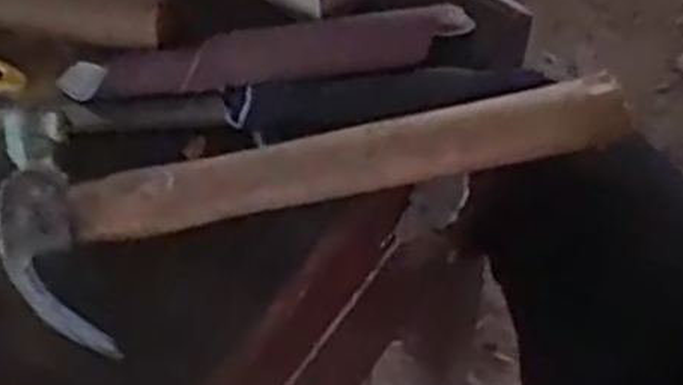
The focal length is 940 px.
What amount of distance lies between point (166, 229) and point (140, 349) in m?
0.052

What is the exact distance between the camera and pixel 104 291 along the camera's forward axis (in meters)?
0.395

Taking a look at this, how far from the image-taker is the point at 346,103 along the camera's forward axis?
0.443m

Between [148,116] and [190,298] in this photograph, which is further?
[148,116]

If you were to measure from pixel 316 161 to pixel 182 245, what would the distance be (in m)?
0.068

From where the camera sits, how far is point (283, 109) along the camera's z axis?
44.1 cm

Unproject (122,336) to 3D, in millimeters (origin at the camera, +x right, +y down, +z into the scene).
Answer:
(-92, 61, 399)

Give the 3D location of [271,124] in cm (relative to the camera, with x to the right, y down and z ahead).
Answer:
(-3.3, -3.2, 44.0)

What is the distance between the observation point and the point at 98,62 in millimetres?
448

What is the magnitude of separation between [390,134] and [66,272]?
15.0 centimetres

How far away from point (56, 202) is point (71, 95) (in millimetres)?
75

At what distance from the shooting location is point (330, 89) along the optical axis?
0.443m

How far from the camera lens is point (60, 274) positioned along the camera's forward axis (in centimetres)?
38.9

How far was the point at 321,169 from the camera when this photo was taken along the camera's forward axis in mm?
412

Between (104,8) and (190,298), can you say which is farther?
(104,8)

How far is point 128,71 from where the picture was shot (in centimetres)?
44.9

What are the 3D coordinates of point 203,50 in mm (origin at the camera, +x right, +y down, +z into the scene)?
(-64, -67, 444)

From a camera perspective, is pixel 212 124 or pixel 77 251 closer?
pixel 77 251

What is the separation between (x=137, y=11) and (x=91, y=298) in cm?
13.9

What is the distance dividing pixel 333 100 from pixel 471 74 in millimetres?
68

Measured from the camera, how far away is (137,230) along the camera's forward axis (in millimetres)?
398
